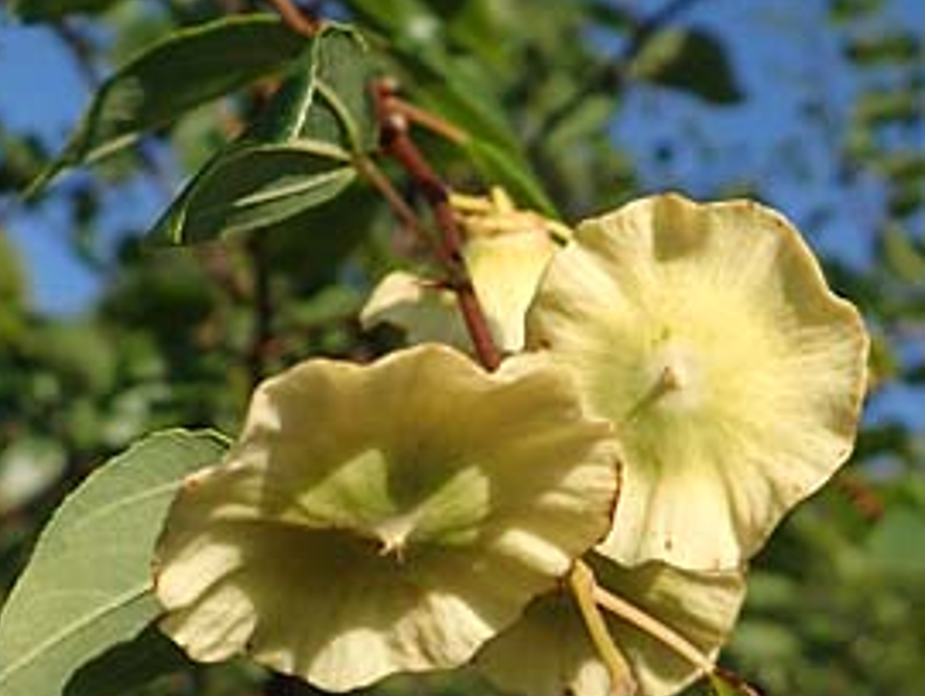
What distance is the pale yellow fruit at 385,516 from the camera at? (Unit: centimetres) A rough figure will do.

15 centimetres

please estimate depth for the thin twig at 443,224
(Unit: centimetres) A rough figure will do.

16 centimetres

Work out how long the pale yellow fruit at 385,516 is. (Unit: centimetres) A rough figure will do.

3 centimetres

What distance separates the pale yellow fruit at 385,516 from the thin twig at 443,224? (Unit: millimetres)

22 millimetres

